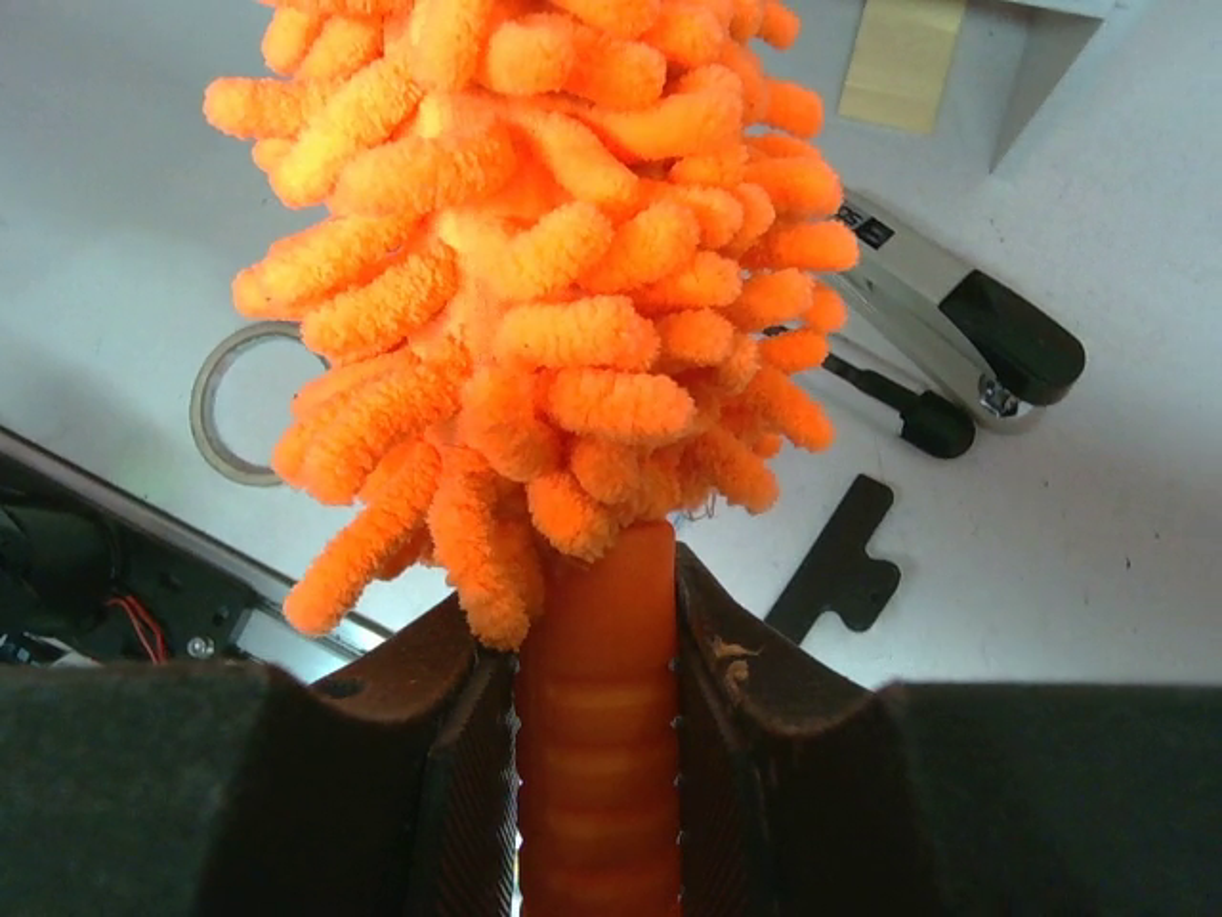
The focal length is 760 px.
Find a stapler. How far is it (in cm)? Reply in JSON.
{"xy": [982, 339], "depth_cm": 33.2}
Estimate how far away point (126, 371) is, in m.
0.437
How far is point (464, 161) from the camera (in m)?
0.085
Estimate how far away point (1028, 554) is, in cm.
36.3
